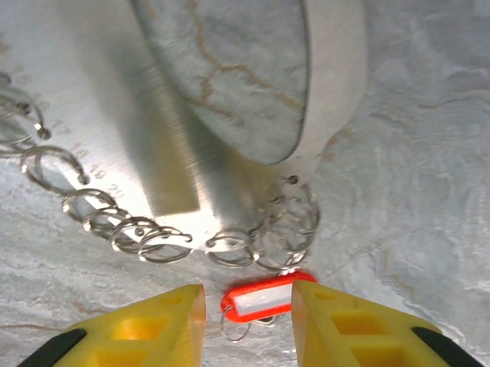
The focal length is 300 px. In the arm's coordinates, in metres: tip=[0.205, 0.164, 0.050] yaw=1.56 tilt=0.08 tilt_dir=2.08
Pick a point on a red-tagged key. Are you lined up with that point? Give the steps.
Red-tagged key: pixel (264, 298)
Spot straight below the gripper: (241, 228)
Error right in the picture ≈ 0.010 m
Error up in the picture ≈ -0.042 m
Picture right, in the arm's axes = (cos(yaw), sin(yaw)) = (cos(1.56), sin(1.56)) = (0.011, 1.000)
Picture up, in the arm's axes = (-sin(yaw), cos(yaw)) = (-1.000, 0.011)
Move = error right * picture right + error up * picture up = 0.010 * (0.011, 1.000) + (-0.042) * (-1.000, 0.011) = (0.042, 0.010) m
New position = tip + move = (0.205, 0.164) + (0.042, 0.010) = (0.247, 0.174) m
Length of the move = sqrt(0.042^2 + 0.010^2) = 0.043 m
Lined up (within 0.02 m)? 0.043 >= 0.02, so no
